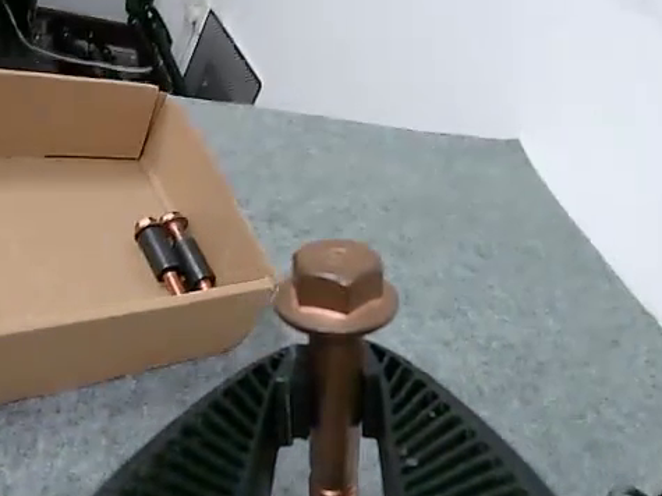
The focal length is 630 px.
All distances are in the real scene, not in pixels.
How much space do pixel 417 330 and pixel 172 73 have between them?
121.0 cm

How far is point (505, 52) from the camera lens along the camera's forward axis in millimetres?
829

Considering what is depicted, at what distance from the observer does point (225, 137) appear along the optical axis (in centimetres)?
61.4

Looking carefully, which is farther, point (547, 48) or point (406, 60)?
point (406, 60)

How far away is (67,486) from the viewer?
317 millimetres

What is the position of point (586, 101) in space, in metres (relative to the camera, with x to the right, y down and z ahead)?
(0.303, -0.175, 0.746)

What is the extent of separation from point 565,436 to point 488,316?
118mm

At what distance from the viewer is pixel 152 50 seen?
155.3 centimetres

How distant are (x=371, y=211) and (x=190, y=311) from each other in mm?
293

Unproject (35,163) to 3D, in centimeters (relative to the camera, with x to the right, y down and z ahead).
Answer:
(-22.0, -6.3, 48.1)

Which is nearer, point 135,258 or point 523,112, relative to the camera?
point 135,258

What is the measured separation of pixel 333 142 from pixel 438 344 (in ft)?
0.91

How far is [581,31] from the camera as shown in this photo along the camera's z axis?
744mm

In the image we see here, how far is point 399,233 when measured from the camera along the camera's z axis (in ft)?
1.95

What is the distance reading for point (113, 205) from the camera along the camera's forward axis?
0.48m

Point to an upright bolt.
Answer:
[337,301]

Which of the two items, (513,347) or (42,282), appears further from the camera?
(513,347)

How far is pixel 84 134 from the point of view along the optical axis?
1.584 ft
